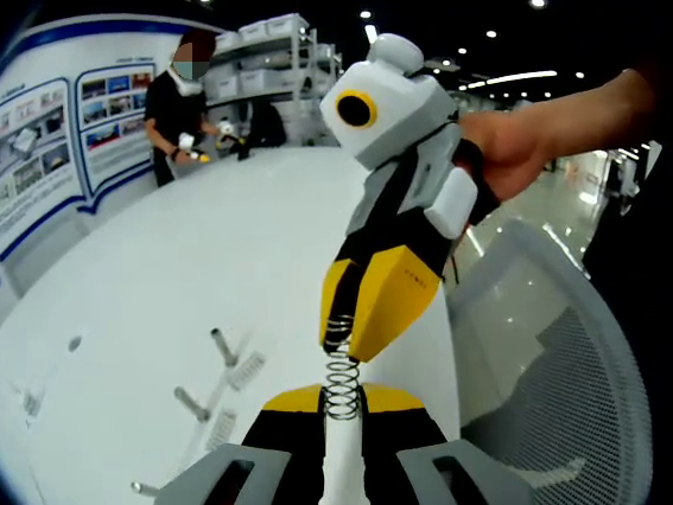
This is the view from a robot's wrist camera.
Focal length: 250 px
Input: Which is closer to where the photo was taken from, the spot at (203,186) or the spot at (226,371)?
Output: The spot at (226,371)
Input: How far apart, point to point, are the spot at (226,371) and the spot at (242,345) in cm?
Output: Approximately 4.2 centimetres
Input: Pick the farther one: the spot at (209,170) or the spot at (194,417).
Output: The spot at (209,170)
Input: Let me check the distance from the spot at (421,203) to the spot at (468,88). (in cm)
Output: Approximately 667.0 centimetres
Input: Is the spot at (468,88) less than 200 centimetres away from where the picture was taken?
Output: No
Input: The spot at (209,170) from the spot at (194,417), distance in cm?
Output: Approximately 128.5 centimetres
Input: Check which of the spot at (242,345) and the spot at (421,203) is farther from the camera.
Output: The spot at (242,345)
